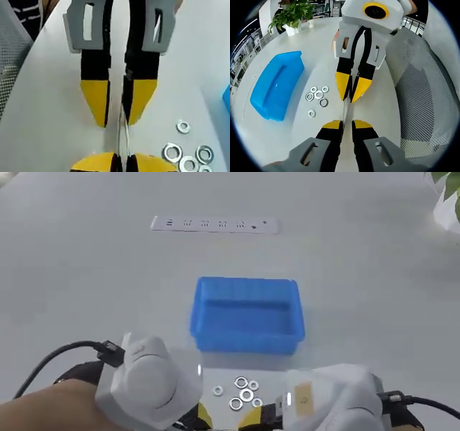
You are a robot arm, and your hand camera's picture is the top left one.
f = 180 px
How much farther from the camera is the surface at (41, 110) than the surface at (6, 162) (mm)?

The gap is 41 mm.

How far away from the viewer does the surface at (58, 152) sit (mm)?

Approximately 136 mm.

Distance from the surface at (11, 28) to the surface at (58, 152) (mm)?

That's roughly 182 mm.

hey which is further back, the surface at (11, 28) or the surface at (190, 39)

Probably the surface at (190, 39).

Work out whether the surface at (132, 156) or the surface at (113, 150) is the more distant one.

The surface at (113, 150), it's more distant.

